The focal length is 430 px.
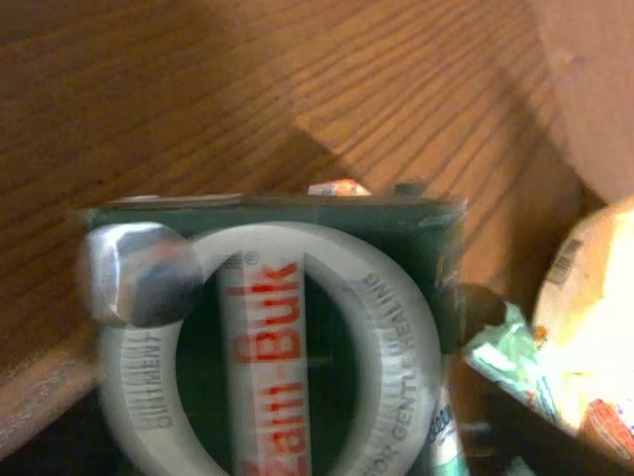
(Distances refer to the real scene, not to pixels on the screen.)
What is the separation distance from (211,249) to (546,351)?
0.200 meters

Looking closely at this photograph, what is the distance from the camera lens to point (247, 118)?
0.137 meters

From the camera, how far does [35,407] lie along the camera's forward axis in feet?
0.320

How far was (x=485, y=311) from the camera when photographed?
8.92 inches

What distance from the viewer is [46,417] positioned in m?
0.099

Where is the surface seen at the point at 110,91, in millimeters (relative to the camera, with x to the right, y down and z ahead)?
(-55, -39, 109)

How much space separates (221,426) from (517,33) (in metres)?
0.263

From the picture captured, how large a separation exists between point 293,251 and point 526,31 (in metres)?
0.252

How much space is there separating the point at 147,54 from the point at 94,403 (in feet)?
0.305

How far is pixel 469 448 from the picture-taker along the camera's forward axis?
0.278ft

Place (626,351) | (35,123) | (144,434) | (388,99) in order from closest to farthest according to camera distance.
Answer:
(144,434) → (35,123) → (388,99) → (626,351)

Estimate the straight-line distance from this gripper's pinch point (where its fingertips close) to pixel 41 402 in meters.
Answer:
0.058

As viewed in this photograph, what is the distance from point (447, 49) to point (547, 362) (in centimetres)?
15.5

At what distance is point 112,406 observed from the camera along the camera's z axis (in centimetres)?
7.1

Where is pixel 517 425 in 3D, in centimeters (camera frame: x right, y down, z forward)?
(3.0, 2.8, 6.7)

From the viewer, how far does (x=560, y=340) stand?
0.709 feet

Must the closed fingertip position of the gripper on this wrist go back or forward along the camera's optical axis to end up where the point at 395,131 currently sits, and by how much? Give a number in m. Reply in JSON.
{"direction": "forward", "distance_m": 0.089}

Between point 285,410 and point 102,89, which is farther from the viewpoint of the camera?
point 102,89

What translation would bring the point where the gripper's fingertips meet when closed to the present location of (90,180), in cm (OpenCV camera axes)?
(-4.9, -4.9, 1.2)

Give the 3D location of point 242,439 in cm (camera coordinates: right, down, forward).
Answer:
(-1.4, 3.7, 7.7)

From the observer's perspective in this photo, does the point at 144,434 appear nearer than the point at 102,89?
Yes

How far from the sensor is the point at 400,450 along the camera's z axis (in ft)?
0.258

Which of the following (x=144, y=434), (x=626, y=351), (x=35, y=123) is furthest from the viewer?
(x=626, y=351)

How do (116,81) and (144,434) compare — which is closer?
(144,434)

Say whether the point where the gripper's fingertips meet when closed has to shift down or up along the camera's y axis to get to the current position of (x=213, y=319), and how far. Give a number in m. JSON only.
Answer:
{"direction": "up", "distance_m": 0.020}

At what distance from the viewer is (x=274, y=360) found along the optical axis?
0.076 m

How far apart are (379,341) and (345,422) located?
0.054ft
